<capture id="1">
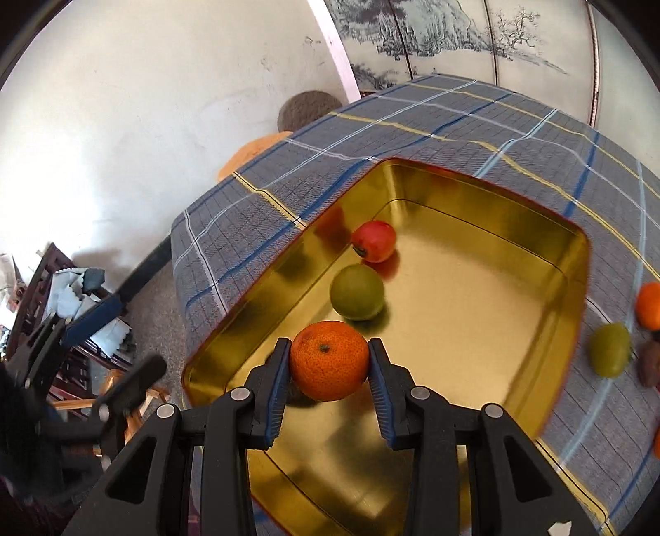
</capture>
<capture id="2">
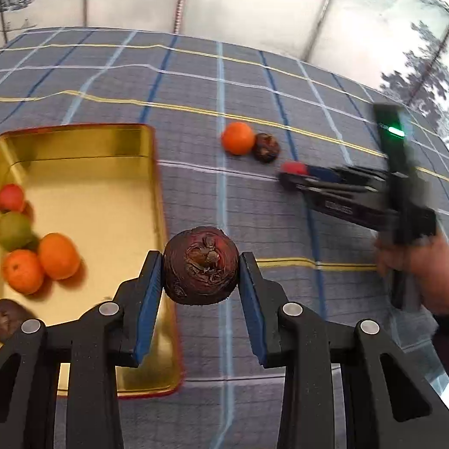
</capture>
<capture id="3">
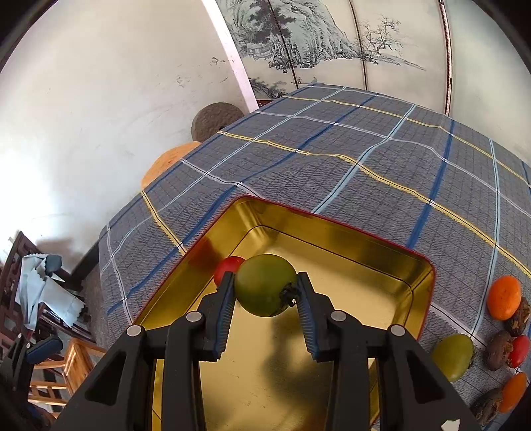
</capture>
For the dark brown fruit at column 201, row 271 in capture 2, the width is 3.1 cm.
